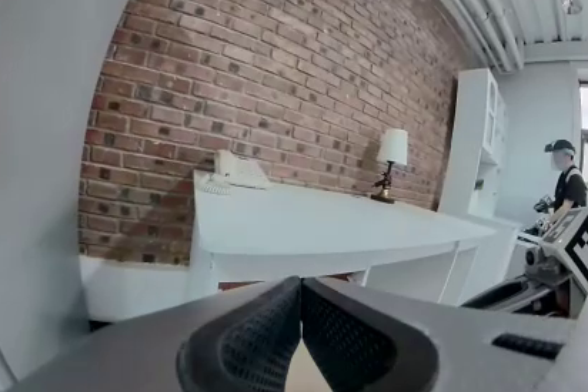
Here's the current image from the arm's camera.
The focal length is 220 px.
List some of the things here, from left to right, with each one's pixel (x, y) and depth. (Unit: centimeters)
1. white telephone: [230, 170]; 57.8 cm
2. white table lamp: [394, 143]; 100.6 cm
3. white cabinet: [471, 181]; 131.6 cm

